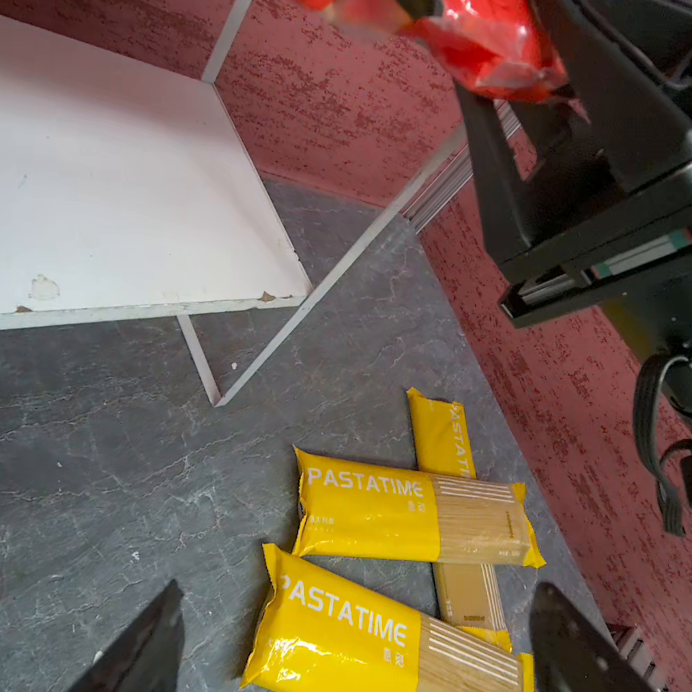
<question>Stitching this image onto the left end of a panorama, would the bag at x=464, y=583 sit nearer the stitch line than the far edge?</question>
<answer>yes</answer>
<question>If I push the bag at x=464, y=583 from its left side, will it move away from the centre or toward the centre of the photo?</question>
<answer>away from the centre</answer>
